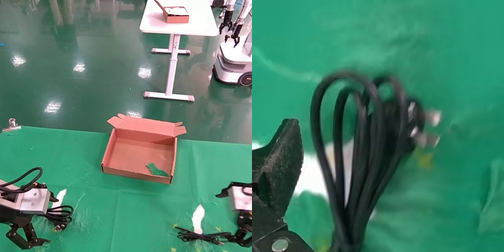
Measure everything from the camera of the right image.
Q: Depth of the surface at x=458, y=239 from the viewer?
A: About 23.7 centimetres
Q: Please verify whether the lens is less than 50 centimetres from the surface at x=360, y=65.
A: Yes
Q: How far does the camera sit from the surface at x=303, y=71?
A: About 25.2 centimetres
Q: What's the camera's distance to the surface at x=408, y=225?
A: About 24.3 centimetres
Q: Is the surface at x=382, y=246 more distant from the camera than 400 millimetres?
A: No
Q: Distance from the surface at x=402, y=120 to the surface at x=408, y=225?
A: About 6.9 centimetres
